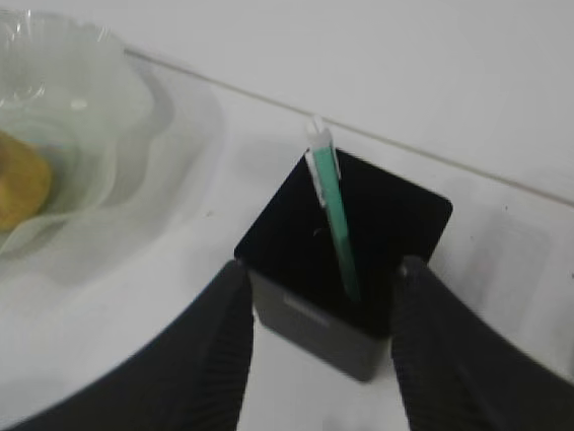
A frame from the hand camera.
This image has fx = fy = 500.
In gripper-forward terms, how far away is the green pen from the tips? Tell me briefly. 11.3 cm in the pointing direction.
